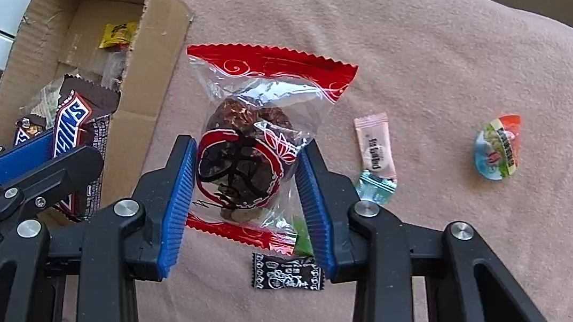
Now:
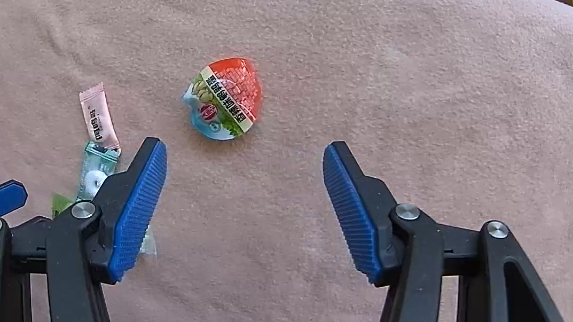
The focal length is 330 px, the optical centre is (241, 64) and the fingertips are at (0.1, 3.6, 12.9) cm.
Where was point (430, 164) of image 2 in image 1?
out of view
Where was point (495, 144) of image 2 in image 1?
out of view
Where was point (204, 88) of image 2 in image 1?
[495, 137]
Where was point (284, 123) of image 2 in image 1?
[528, 169]
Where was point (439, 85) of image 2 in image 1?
out of view
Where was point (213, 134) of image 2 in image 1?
[489, 174]
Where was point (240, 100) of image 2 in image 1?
[514, 149]
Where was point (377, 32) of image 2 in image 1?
out of view
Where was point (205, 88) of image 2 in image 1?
[496, 137]
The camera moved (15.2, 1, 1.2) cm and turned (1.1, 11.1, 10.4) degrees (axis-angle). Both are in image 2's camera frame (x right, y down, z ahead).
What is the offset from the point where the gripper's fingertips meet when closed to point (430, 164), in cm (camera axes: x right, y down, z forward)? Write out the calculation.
Same point in image 1: out of view, so can't triangulate
Depth ≈ 15.0 cm
Right of the camera ≈ 10.2 cm
Down from the camera ≈ 5.4 cm
From the fingertips = (right, down, depth) - fingertips = (10.2, 5.4, 15.0) - (0.1, 3.6, 12.9) = (10.1, 1.8, 2.1) cm
Between the fingers? no
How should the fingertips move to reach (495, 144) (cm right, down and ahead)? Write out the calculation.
Same point in image 1: out of view, so can't triangulate
Depth ≈ 14.2 cm
Right of the camera ≈ 14.5 cm
Down from the camera ≈ 4.6 cm
From the fingertips = (right, down, depth) - fingertips = (14.5, 4.6, 14.2) - (0.1, 3.6, 12.9) = (14.4, 1.0, 1.3) cm
Between the fingers? no
